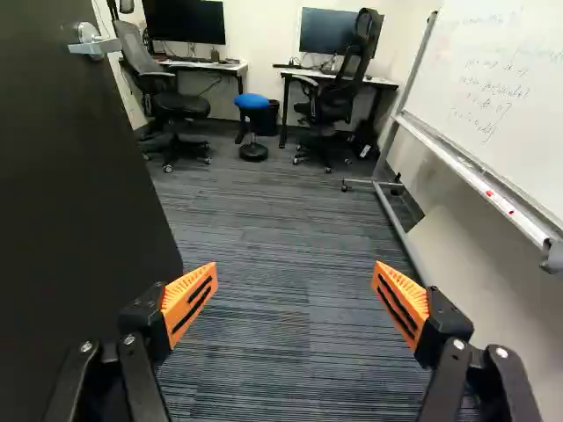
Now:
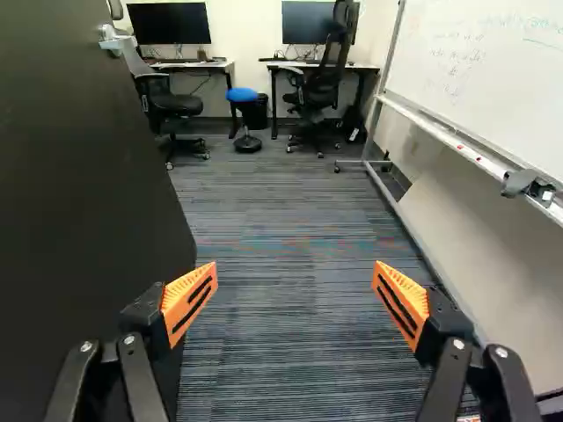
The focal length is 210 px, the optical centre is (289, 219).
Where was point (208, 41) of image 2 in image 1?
[223, 42]
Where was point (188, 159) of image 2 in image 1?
[190, 163]
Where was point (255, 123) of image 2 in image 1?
[264, 129]
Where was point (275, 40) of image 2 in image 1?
[292, 47]
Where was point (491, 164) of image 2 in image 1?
[527, 223]
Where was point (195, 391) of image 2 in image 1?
out of view
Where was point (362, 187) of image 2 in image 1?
[370, 211]
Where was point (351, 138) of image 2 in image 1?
[362, 154]
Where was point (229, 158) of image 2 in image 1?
[232, 165]
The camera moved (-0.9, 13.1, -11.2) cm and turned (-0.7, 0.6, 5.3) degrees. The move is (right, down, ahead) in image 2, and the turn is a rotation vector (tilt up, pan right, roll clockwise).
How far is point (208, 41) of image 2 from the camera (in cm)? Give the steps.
Match in image 1: (223, 42)
Lens distortion: small
Corrected for the turn = (223, 42) rotated by (0.7, -0.6, -5.3) degrees = (203, 44)
Shift in x = 203 - 208 = -5 px, too small to triangulate
Estimated depth ≈ 232.9 cm
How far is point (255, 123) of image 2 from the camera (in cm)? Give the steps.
Match in image 1: (264, 129)
Lens distortion: small
Corrected for the turn = (264, 129) rotated by (0.7, -0.6, -5.3) degrees = (253, 129)
Shift in y = 129 - 123 = 6 px, too small to triangulate
Estimated depth ≈ 288.5 cm
